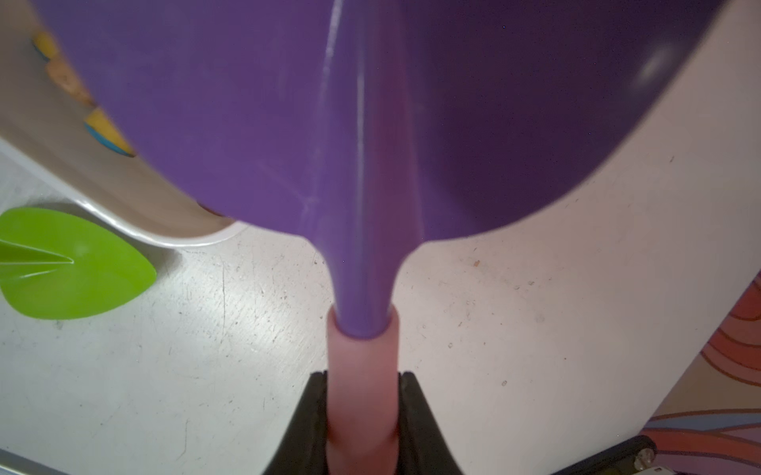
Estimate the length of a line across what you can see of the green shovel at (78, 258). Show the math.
Actual size ~ 6.6 cm
Opposite edges: (78, 217), (78, 318)
Apparent size = 318 - 217 = 101 px
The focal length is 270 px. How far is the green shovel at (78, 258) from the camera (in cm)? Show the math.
Distance from the camera = focal length * actual size / apparent size = 270 * 6.6 / 101 = 17.6 cm
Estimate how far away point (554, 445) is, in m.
0.30
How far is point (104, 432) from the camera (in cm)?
20.8
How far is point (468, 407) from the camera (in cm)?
27.2
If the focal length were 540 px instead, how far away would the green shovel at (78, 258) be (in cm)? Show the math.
Distance from the camera = focal length * actual size / apparent size = 540 * 6.6 / 101 = 35.3 cm
